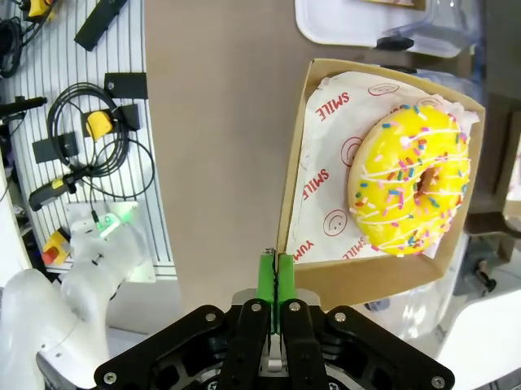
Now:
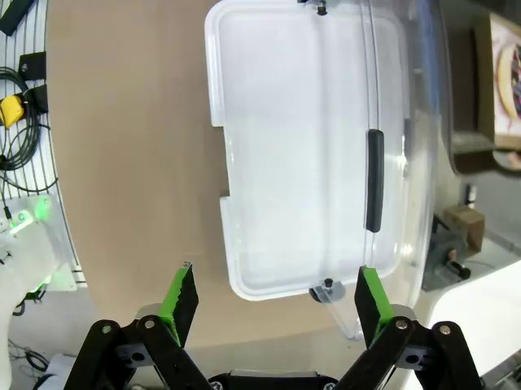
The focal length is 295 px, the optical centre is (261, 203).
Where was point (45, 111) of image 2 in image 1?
[134, 129]
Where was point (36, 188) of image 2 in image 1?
[123, 194]
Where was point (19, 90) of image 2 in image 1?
[106, 106]
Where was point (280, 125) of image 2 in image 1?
hidden
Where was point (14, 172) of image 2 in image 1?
[100, 179]
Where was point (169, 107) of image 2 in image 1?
[266, 151]
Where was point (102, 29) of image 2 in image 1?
[203, 74]
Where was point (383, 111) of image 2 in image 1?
hidden
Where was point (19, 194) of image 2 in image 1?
[105, 198]
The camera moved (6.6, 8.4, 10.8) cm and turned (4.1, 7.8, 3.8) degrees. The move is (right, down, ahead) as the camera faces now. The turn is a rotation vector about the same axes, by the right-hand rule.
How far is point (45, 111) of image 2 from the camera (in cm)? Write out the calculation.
Same point in image 1: (134, 129)
Lens distortion: too large to triangulate
Estimated depth ≈ 46.1 cm
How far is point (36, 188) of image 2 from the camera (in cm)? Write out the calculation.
Same point in image 1: (123, 194)
Lens distortion: too large to triangulate
Estimated depth ≈ 51.3 cm
